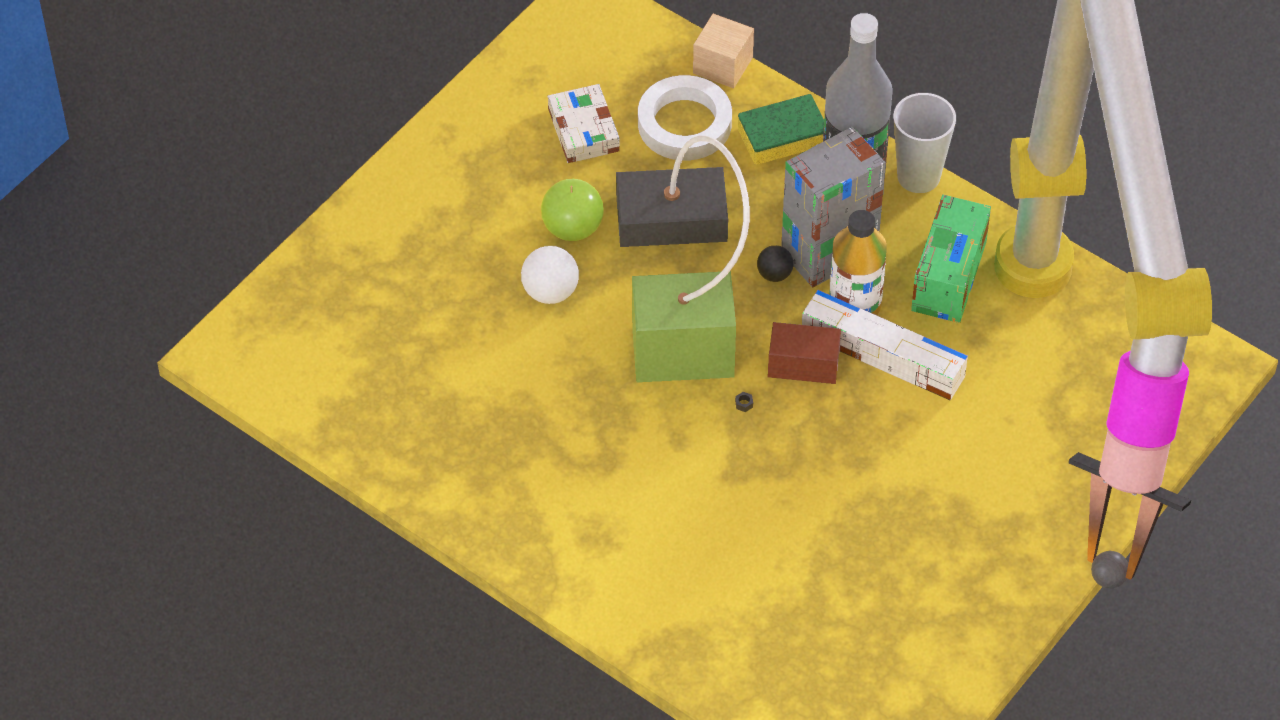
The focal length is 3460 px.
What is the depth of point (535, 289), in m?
3.989
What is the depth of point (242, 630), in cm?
469.3
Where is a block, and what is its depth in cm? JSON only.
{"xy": [804, 353], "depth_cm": 392.9}
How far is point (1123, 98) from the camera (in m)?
3.481
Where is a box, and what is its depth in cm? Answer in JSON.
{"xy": [889, 346], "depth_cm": 394.0}
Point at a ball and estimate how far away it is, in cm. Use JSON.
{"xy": [1109, 569], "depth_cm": 362.4}
